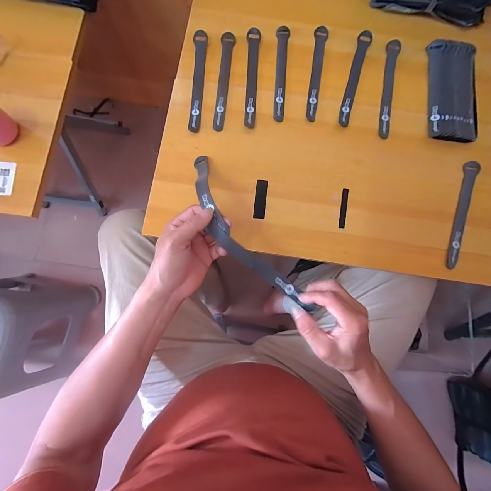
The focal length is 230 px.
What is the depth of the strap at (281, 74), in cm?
43.2
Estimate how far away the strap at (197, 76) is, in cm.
42.6
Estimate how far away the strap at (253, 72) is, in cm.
42.7
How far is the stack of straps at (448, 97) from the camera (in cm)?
41.8
